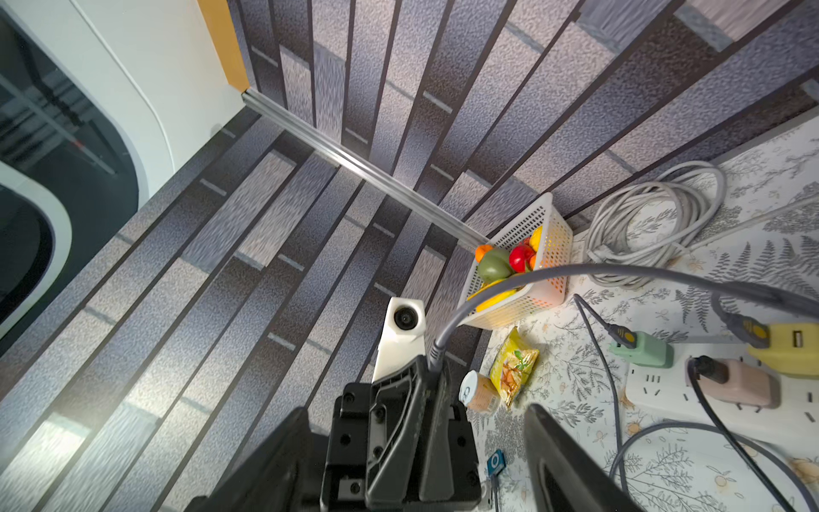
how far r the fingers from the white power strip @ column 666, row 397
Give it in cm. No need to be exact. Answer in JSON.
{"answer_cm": 37}
